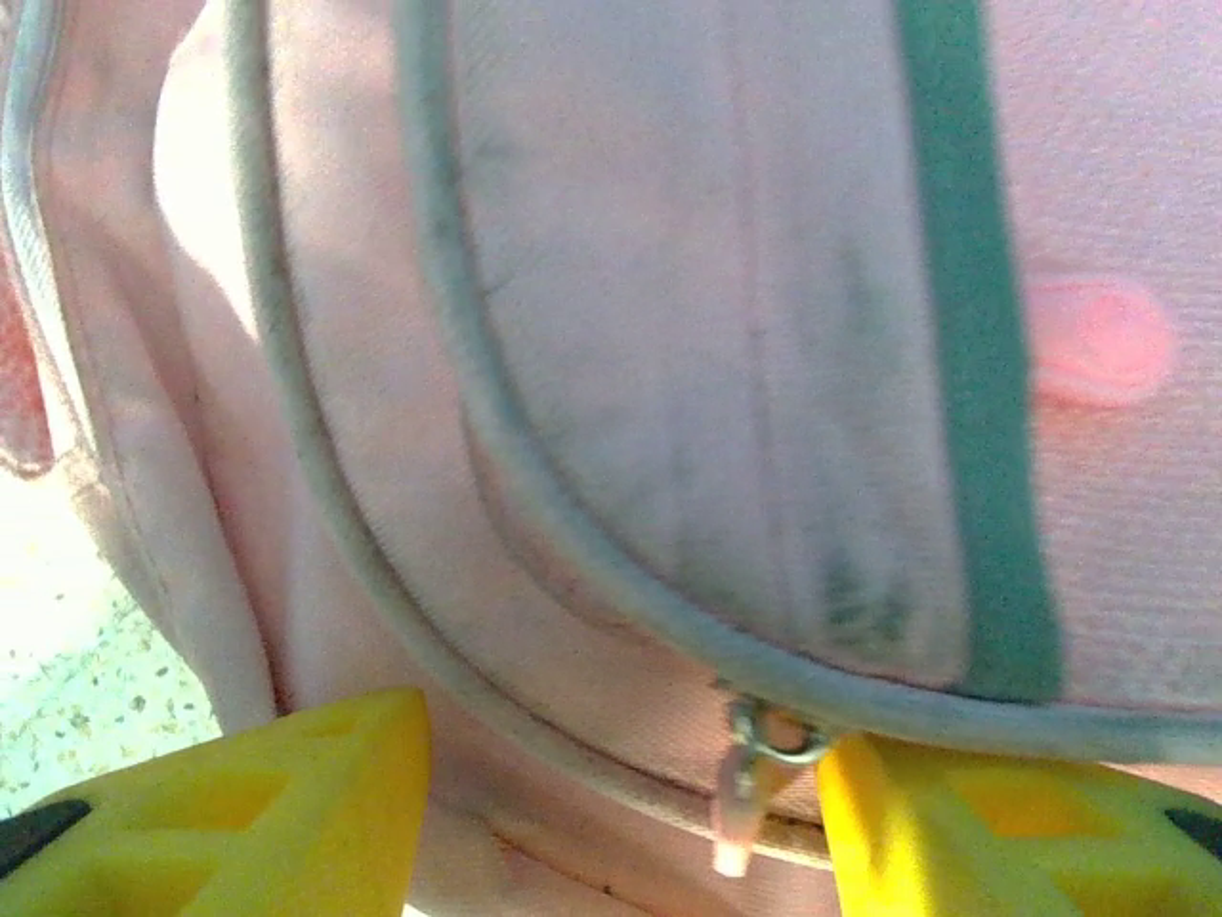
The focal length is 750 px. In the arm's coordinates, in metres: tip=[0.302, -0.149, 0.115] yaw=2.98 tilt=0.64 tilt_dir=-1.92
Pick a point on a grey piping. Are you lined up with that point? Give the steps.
Grey piping: at (344, 497)
Going straight down, the gripper lands at: (621, 730)
Gap right in the picture ≈ -0.034 m
Gap up in the picture ≈ 0.029 m
Picture right, in the arm's axes = (cos(yaw), sin(yaw)) = (cos(2.98), sin(2.98)) = (-0.987, 0.161)
Picture up, in the arm's axes = (-sin(yaw), cos(yaw)) = (-0.161, -0.987)
Move = gap right · picture right + gap up · picture up = -0.034 · (-0.987, 0.161) + 0.029 · (-0.161, -0.987) = (0.029, -0.034) m
Target = tip + move = (0.302, -0.149) + (0.029, -0.034) = (0.331, -0.183) m
Length of the move = √(0.029² + (-0.034)²) = 0.045 m
Lined up (within 0.02 m)? 0.045 ≥ 0.02, so no
